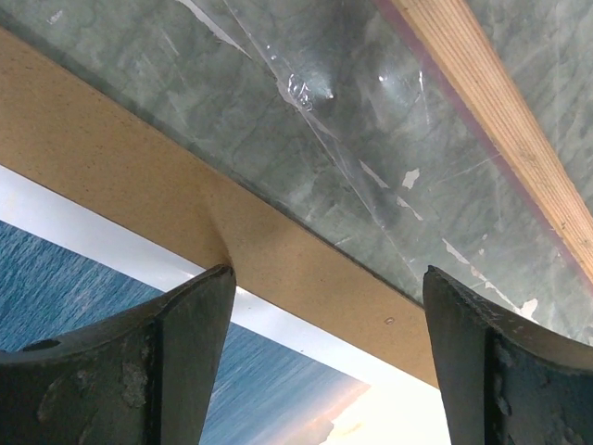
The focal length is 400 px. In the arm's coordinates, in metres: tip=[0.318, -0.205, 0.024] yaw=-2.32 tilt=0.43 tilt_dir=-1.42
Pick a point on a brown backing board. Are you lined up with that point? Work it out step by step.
Brown backing board: pixel (33, 120)
Spot straight below the gripper: (318, 251)
Gap right in the image: about -0.078 m
Gap up in the image: about 0.061 m
Image right, in the arm's axes = (cos(yaw), sin(yaw)) = (cos(-2.32), sin(-2.32)) = (-0.681, -0.732)
Image up, in the arm's axes = (-sin(yaw), cos(yaw)) = (0.732, -0.681)
Move = gap right * image right + gap up * image up = -0.078 * (-0.681, -0.732) + 0.061 * (0.732, -0.681) = (0.098, 0.016) m
Goal = tip + move = (0.318, -0.205) + (0.098, 0.016) = (0.416, -0.189) m
Distance to move = sqrt(0.098^2 + 0.016^2) = 0.099 m
Lined up (within 0.02 m)? 0.099 >= 0.02, so no
